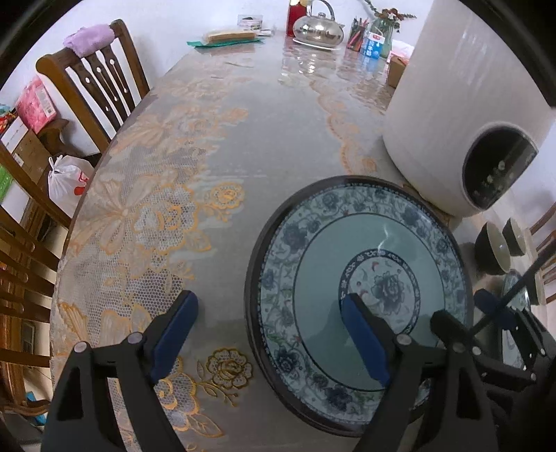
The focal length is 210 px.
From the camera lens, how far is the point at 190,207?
14.7 centimetres

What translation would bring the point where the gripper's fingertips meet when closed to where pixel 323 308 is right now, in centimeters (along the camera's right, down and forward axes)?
(3.1, 0.6, -1.5)

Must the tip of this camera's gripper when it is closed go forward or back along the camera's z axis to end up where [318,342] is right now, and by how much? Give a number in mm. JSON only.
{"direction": "back", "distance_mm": 25}

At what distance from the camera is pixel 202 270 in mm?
127

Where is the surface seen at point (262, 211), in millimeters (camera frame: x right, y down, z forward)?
(-4, -18, 149)

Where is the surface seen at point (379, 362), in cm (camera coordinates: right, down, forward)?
(4.3, 4.8, 6.4)

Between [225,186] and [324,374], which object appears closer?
[324,374]

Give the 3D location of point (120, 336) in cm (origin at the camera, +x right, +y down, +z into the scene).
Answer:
(-9.5, 6.4, 10.1)

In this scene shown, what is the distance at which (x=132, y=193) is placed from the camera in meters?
0.151

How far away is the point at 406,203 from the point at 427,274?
0.192 ft

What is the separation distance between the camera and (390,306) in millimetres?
118

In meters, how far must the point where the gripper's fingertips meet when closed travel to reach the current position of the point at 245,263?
0.023

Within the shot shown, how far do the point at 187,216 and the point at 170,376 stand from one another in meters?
0.108

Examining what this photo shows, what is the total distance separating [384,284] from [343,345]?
5.0cm

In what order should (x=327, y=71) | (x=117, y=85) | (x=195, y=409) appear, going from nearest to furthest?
1. (x=195, y=409)
2. (x=327, y=71)
3. (x=117, y=85)

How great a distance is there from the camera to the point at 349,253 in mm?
132

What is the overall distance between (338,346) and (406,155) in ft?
0.556

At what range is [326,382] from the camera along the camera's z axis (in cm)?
9.3

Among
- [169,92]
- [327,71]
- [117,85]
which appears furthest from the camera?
[117,85]

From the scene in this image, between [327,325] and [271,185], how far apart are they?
0.107m

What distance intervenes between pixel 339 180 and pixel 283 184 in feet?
0.143

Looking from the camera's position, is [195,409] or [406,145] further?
[406,145]

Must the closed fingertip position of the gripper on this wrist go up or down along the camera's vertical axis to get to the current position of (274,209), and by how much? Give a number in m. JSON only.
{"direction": "up", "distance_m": 0.054}

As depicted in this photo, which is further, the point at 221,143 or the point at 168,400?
the point at 221,143

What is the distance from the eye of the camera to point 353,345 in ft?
0.348

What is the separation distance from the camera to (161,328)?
0.077 m

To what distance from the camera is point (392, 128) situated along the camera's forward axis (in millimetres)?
162
